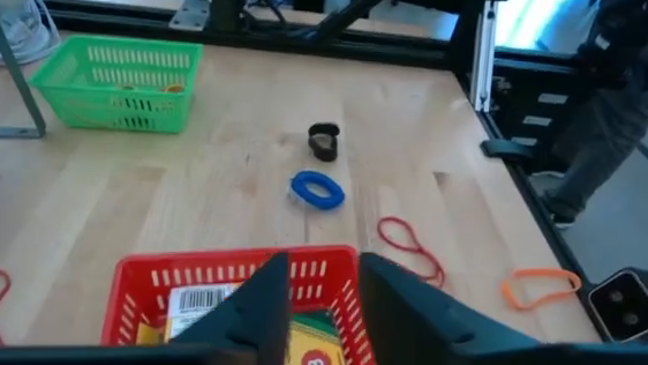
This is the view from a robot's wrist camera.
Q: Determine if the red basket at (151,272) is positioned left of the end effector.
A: yep
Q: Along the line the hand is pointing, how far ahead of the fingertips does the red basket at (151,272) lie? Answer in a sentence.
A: Only counting the approach direction, the red basket at (151,272) is forward of the fingertip plane by 10.8 centimeters.
